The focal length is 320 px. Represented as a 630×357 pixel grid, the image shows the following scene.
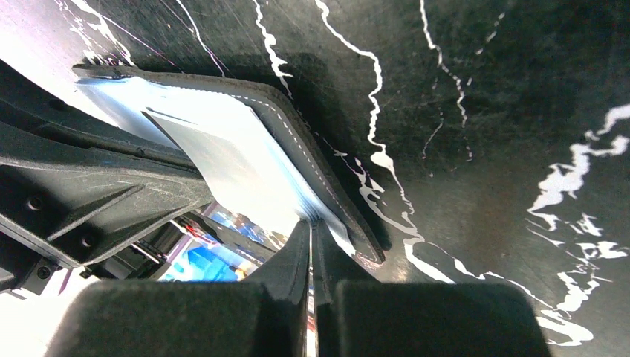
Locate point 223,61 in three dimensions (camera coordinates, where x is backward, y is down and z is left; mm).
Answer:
(-93, -35, 27)

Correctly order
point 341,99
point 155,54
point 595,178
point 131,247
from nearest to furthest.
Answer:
point 595,178 → point 341,99 → point 155,54 → point 131,247

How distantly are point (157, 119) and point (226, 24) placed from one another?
7.1 cm

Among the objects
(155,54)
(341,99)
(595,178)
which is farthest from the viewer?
(155,54)

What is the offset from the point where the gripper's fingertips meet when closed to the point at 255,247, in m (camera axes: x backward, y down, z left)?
(-0.237, 0.059, 0.071)

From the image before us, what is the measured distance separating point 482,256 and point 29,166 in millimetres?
171

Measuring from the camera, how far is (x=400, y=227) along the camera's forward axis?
0.12m

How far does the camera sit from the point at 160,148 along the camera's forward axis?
0.513 feet

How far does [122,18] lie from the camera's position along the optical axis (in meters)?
0.10

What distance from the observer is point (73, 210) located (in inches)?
6.06

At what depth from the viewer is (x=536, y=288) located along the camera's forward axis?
100 mm

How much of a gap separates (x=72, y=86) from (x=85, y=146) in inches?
4.35

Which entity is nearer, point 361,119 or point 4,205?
point 361,119

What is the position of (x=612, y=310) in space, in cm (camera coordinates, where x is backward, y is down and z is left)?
(-8.7, 3.5, -8.1)

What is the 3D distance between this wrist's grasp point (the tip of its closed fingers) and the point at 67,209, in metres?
0.12

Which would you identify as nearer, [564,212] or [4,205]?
[564,212]

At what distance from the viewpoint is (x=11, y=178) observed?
0.14 meters

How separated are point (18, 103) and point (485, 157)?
0.18 m

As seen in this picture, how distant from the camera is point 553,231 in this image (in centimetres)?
7.5

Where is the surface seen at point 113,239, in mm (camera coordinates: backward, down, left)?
(-166, 30, 105)

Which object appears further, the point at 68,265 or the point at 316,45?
the point at 68,265

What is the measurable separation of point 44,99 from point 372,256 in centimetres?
16.5

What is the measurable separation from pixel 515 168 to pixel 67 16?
0.17 m

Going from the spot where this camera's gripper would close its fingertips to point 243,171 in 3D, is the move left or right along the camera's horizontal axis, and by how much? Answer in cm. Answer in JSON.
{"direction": "left", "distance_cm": 2.6}

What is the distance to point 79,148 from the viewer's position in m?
0.14

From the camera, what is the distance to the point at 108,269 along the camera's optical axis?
0.45 m

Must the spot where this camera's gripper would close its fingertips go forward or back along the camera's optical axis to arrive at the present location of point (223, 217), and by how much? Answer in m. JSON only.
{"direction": "forward", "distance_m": 0.177}
